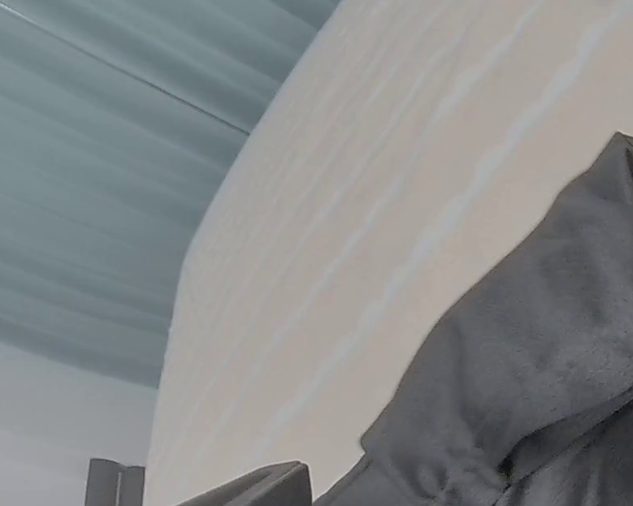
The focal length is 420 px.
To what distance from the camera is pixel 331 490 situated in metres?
0.219

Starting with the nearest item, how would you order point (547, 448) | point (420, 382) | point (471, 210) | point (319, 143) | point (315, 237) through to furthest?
point (547, 448) < point (420, 382) < point (471, 210) < point (315, 237) < point (319, 143)

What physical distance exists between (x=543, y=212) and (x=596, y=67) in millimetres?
79

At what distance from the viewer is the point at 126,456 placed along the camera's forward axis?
215.7 cm

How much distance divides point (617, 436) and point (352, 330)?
0.185 metres

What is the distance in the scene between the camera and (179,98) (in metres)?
1.425

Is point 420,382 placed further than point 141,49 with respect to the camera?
No

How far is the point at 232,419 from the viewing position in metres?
0.428

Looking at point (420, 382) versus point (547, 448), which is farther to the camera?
point (420, 382)

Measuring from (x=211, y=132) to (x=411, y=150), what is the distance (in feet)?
4.393

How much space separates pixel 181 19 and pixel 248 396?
1.254 metres

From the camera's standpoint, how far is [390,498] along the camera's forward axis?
17.0cm

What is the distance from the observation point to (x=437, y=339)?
0.166 m

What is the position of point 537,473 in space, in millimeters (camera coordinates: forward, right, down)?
(111, 65, 72)

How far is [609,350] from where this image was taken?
0.100 meters

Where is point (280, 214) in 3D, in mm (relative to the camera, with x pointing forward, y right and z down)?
(529, -44, -46)

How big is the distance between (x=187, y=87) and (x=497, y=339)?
147.5 cm

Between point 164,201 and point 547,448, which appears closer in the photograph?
point 547,448

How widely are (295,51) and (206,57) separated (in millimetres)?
284

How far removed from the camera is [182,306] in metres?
1.083

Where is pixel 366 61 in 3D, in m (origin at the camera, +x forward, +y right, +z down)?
(0.485, 0.049, -0.228)

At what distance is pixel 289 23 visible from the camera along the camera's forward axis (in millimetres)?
1262

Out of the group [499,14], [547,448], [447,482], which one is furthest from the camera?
[499,14]
